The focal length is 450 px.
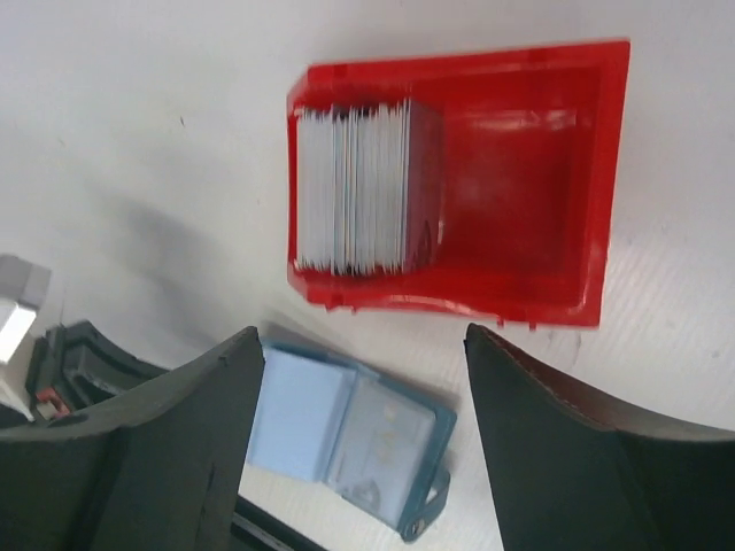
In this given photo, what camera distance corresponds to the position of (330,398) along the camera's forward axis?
0.310 meters

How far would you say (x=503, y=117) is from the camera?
0.853 ft

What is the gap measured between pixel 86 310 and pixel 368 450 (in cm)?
28.5

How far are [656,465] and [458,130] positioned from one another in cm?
24.8

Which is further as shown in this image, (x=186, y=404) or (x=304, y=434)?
(x=304, y=434)

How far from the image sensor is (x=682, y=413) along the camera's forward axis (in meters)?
0.256

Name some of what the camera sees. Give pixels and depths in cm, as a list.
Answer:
- red bin (517, 172): 26.5 cm
- credit cards (357, 189): 23.6 cm

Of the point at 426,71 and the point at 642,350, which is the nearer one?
the point at 426,71

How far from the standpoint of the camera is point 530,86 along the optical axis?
0.214 metres

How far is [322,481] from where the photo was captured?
343mm

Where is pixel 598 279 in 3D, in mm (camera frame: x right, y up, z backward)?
(97, 1, -188)

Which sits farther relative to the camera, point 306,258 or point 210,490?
point 306,258

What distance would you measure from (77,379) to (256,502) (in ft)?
0.639

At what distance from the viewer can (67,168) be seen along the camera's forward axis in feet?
1.256

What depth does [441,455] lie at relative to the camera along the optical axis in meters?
0.299

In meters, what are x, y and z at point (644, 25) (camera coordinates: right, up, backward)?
(0.145, 0.135, -0.233)

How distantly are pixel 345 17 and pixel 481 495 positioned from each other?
1.077ft

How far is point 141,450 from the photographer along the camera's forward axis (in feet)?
0.232
